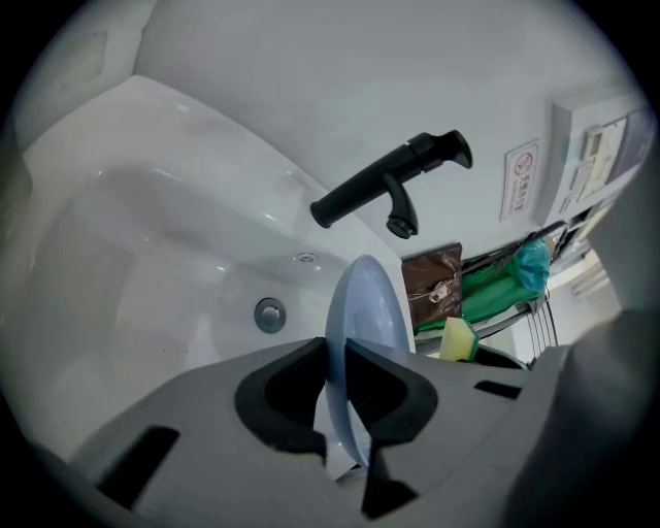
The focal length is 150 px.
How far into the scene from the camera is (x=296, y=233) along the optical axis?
0.200 m

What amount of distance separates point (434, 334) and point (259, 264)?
2.625ft

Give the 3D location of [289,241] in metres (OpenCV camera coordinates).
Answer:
(-0.053, -0.028, 0.202)

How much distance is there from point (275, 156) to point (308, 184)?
6.7 cm

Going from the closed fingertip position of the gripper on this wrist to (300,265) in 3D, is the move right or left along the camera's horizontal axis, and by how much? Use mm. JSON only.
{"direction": "left", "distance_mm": 54}

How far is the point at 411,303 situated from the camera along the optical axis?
536mm

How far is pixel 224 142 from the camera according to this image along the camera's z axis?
0.455 feet

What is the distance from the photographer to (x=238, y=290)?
0.225 m

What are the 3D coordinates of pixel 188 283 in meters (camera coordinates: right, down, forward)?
(-0.190, 0.027, 0.167)

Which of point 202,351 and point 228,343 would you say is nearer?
point 202,351

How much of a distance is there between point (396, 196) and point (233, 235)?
0.628 ft

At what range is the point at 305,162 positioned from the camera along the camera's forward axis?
0.245m

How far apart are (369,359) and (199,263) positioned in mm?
239

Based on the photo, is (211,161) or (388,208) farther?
(388,208)

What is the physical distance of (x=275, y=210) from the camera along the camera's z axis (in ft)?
0.599

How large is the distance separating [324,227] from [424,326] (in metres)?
0.682

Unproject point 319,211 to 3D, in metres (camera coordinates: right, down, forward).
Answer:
(-0.015, -0.076, 0.223)

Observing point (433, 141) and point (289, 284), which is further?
point (289, 284)

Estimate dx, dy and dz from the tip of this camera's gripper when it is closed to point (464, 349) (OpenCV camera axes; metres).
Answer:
(0.110, 0.021, -0.010)

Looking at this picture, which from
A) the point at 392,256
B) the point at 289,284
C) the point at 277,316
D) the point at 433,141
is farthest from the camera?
the point at 392,256

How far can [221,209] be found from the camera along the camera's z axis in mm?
144

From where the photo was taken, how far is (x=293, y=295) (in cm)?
29.7

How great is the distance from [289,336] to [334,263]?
0.525 feet

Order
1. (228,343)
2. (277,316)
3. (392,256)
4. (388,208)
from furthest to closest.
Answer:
(392,256)
(388,208)
(277,316)
(228,343)

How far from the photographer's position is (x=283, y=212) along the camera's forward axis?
0.625 ft

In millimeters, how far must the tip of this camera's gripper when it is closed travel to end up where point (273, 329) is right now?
188

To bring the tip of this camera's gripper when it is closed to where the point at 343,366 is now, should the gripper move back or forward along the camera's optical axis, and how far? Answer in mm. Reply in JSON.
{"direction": "back", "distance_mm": 20}
